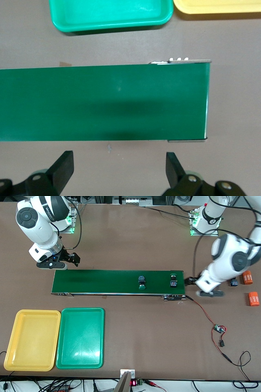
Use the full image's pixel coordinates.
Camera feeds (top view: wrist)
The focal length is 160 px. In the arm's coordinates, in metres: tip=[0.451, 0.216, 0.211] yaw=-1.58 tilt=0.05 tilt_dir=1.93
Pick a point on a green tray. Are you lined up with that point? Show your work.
Green tray: at (110, 13)
Going straight down, the gripper lands at: (128, 119)
Offset right in the image ≈ -0.040 m
Offset up in the image ≈ 0.219 m
Image right, in the arm's axes = (cos(yaw), sin(yaw)) = (cos(-1.58), sin(-1.58)) = (-0.009, -1.000)
Image up, in the arm's axes = (-sin(yaw), cos(yaw)) = (1.000, -0.009)
Move = offset right × image right + offset up × image up = -0.040 × (-0.009, -1.000) + 0.219 × (1.000, -0.009) = (0.219, 0.038) m
Target = tip + move = (0.451, 0.216) + (0.219, 0.038) = (0.670, 0.254) m
Length of the move = √(0.219² + 0.038²) = 0.222 m
Lined up (within 0.02 m)? 0.222 ≥ 0.02, so no
